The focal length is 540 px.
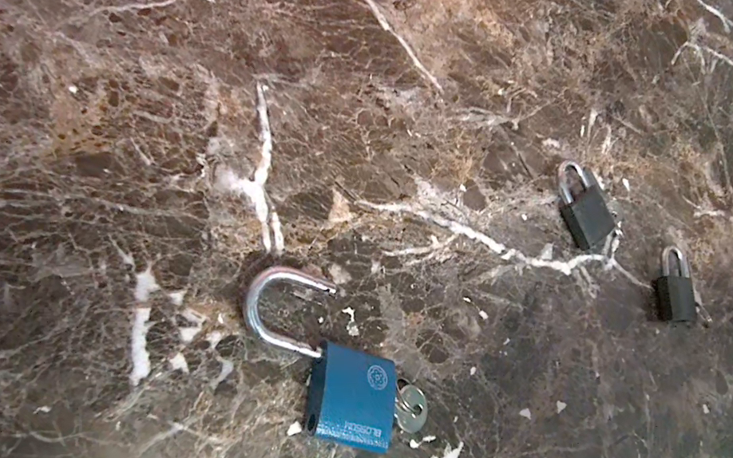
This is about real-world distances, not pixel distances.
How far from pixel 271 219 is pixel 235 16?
8.6 centimetres

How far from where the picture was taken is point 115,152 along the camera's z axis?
0.205 metres

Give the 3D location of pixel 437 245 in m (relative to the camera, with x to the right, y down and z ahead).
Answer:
(0.036, 0.009, 0.275)

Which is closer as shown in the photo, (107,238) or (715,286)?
(107,238)

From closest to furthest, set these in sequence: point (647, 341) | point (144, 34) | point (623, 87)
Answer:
point (144, 34), point (647, 341), point (623, 87)

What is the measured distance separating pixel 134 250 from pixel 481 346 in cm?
16.9

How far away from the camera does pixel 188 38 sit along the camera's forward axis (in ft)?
0.769

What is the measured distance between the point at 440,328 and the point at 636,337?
0.162 m

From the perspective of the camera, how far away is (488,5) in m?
0.345

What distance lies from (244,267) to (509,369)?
0.488 feet

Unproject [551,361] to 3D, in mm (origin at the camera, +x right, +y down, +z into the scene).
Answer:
(104, 70, 296)

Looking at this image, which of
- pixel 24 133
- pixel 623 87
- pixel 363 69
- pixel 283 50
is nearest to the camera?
pixel 24 133

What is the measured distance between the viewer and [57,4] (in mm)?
211

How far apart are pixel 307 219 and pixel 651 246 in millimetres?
262

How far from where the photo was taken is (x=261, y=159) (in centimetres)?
23.6

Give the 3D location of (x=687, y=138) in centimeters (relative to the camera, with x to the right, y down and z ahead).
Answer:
(25.3, -6.4, 43.7)

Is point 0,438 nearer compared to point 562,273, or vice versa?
point 0,438

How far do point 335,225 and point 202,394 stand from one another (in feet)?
0.299

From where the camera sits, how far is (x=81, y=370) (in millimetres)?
178

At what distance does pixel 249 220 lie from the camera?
22.5 centimetres

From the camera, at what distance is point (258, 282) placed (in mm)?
208

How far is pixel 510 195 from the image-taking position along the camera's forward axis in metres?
0.314

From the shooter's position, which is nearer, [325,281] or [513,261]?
[325,281]
